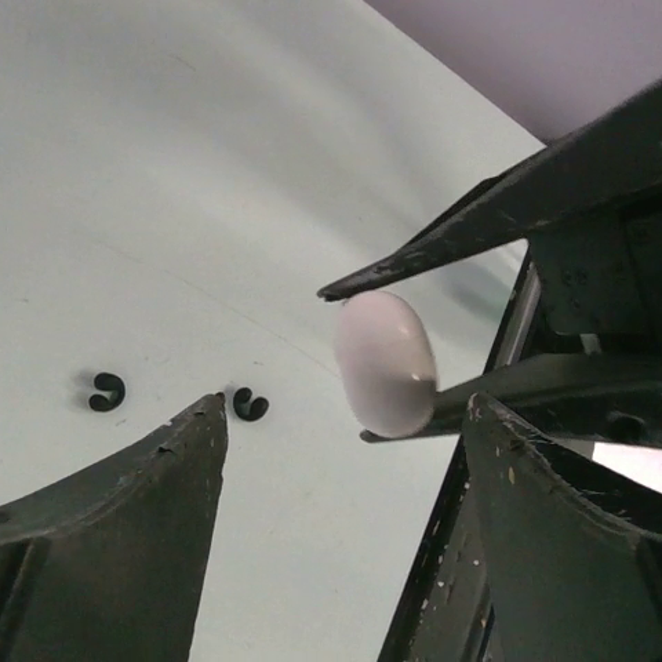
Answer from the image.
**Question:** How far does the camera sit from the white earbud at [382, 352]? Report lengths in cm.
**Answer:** 14.8 cm, roughly.

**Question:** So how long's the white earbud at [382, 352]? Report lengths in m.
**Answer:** I'd put the white earbud at [382, 352] at 0.039 m.

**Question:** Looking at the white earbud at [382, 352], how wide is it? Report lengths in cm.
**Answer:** Roughly 2.4 cm.

